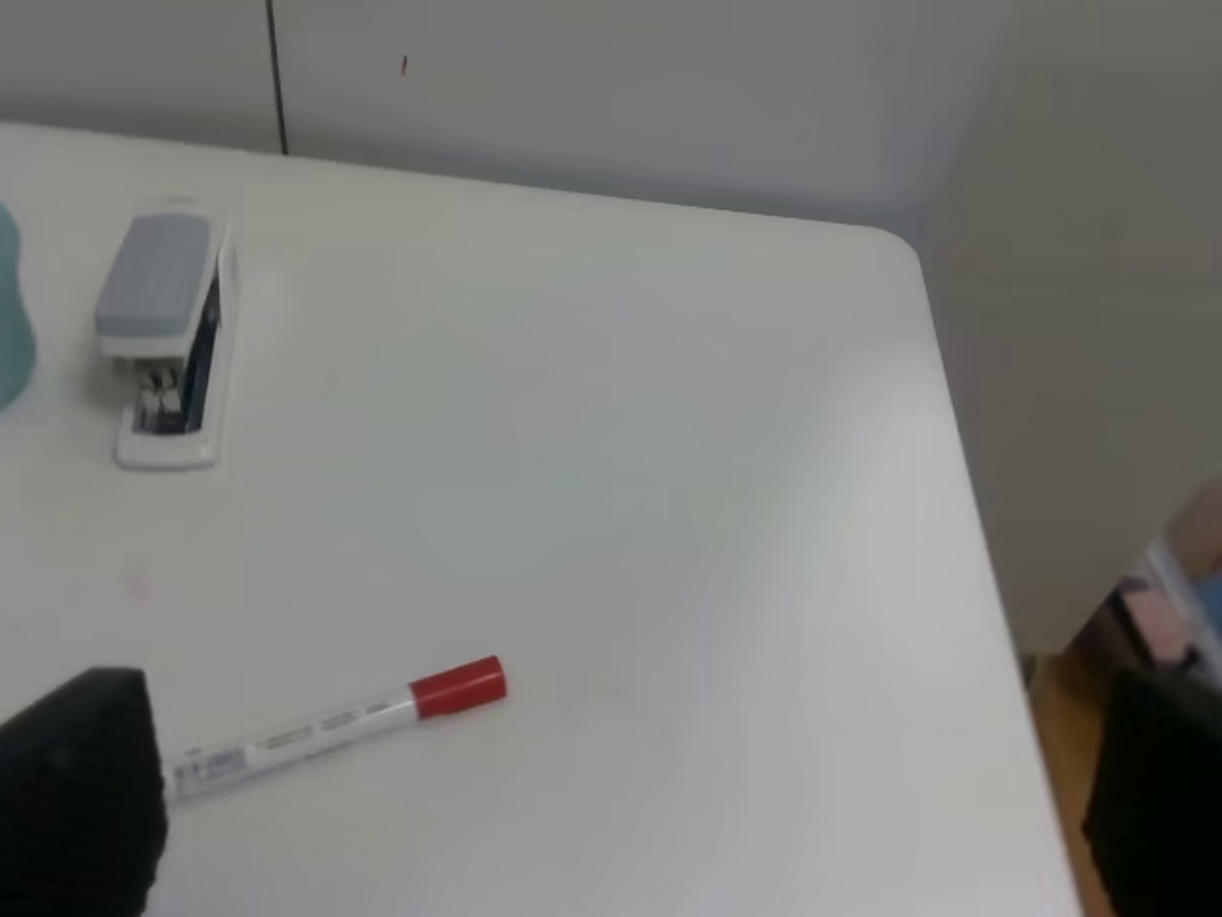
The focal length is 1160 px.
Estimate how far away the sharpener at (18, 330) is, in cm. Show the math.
Actual size ≈ 7.7 cm
Edge pixels: (18, 230), (18, 396)
Size in pixels = 396 - 230 = 166 px
Depth = focal length · actual size / size in pixels = 1160 · 7.7 / 166 = 53.8 cm
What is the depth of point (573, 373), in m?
0.614
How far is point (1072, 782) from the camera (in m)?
1.365
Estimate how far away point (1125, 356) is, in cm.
85.8
